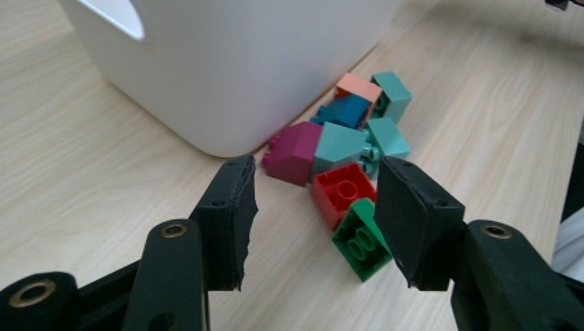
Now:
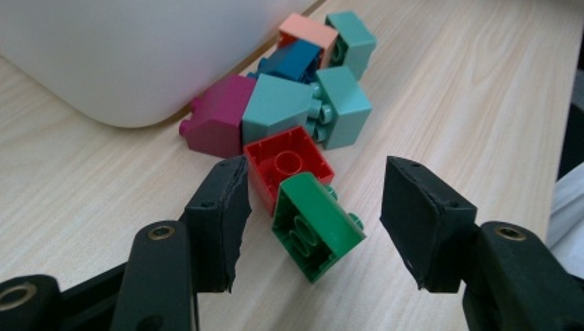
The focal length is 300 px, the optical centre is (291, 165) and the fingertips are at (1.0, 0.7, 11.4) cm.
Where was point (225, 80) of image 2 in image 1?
[299, 125]
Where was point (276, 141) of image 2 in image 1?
[337, 173]
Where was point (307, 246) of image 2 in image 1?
[364, 251]
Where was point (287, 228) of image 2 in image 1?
[346, 238]
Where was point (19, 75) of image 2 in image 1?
[141, 111]
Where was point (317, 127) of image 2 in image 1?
[365, 162]
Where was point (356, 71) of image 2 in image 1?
[396, 119]
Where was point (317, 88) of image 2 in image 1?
[367, 134]
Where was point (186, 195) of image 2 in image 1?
[264, 212]
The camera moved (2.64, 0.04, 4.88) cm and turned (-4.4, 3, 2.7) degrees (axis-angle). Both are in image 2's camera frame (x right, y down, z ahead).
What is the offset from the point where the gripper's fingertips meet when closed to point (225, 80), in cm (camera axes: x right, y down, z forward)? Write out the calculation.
Match in image 1: (299, 125)
Lens distortion: small
Without the rotation = (299, 125) rotated by (4.4, -3, -2.7) degrees = (281, 101)
Shift in x = 281 - 225 = 56 px
Pixels from centre = 281 - 291 = -10 px
Depth = (focal length * move right - pixels from centre * move ahead) / shift = (300 * 2.64 - (-10) * 4.88) / 56 = (792 - (-48.8)) / 56 = 840.8 / 56 = 15.0 cm
Right of the camera = (x - centre x) * depth / focal length = (225 - 291) * 15.0 / 300 = -3.3 cm
Down from the camera = (y - centre y) * depth / focal length = (80 - 165) * 15.0 / 300 = -4.2 cm
Offset = (right, down, depth) - fingertips = (-3.3, -4.2, 15.0) - (1.0, 0.7, 11.4) = (-4.3, -4.9, 3.6) cm
Would the fingertips close on that exact spot? no
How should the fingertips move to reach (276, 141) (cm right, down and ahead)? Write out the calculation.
Match in image 1: (337, 173)
Lens distortion: small
Without the rotation = (337, 173) rotated by (4.4, -3, -2.7) degrees = (321, 148)
Shift in x = 321 - 276 = 45 px
Pixels from centre = 321 - 291 = 30 px
Depth = (focal length * move right - pixels from centre * move ahead) / shift = (300 * 2.64 - 30 * 4.88) / 45 = (792 - 146.4) / 45 = 645.6 / 45 = 14.3 cm
Right of the camera = (x - centre x) * depth / focal length = (276 - 291) * 14.3 / 300 = -0.7 cm
Down from the camera = (y - centre y) * depth / focal length = (141 - 165) * 14.3 / 300 = -1.1 cm
Offset = (right, down, depth) - fingertips = (-0.7, -1.1, 14.3) - (1.0, 0.7, 11.4) = (-1.7, -1.8, 2.9) cm
Would the fingertips close on that exact spot? no
